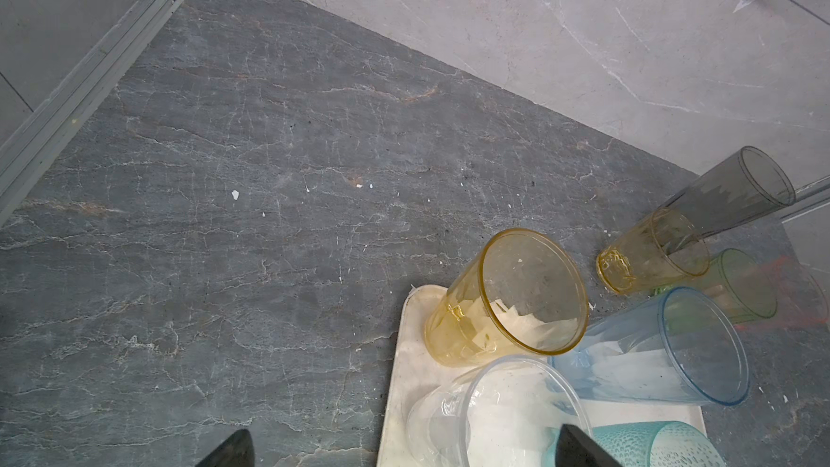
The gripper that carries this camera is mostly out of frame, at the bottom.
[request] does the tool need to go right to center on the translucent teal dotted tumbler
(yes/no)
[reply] yes
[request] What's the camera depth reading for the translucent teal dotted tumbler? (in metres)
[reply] about 0.221 metres
